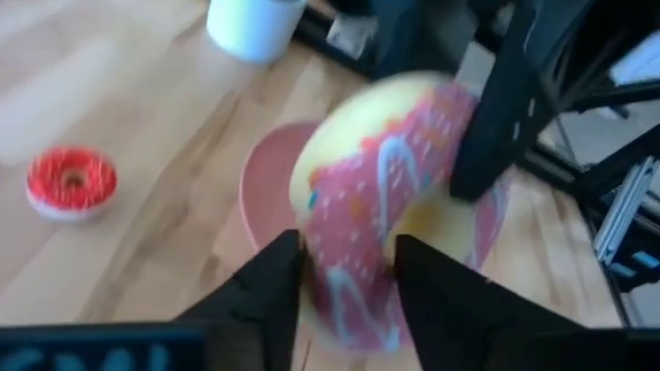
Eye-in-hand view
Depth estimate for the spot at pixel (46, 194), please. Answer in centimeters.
Around 21.7 cm.
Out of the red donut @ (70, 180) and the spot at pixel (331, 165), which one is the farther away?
Probably the red donut @ (70, 180).
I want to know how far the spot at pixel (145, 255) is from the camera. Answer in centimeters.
The depth is 24.8 cm.
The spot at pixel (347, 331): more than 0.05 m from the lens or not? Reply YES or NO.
YES.
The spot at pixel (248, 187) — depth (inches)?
Depth: 11.4 in.
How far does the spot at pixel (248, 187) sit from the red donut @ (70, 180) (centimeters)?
Approximately 11.7 cm.
